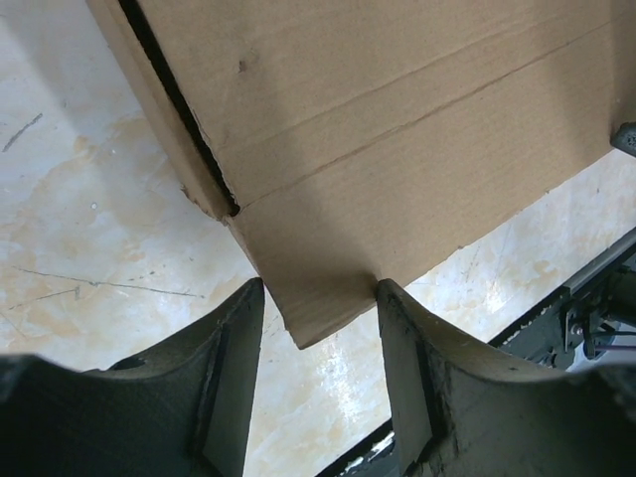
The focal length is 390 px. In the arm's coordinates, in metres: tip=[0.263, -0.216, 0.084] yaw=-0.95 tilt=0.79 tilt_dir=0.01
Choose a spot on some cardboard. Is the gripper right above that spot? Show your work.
Cardboard: at (376, 131)
Spot straight below the gripper: (325, 289)
Gap right in the image ≈ 0.017 m
Gap up in the image ≈ 0.059 m
Image right, in the arm's axes = (cos(yaw), sin(yaw)) = (cos(-0.95), sin(-0.95)) = (0.582, -0.813)
Image up, in the arm's axes = (-sin(yaw), cos(yaw)) = (0.813, 0.582)
Move = gap right × image right + gap up × image up = 0.017 × (0.582, -0.813) + 0.059 × (0.813, 0.582) = (0.058, 0.021) m
New position = tip + move = (0.263, -0.216) + (0.058, 0.021) = (0.321, -0.195) m
Distance to move = √(0.058² + 0.021²) = 0.062 m
Lined up (within 0.02 m)? 0.062 ≥ 0.02, so no
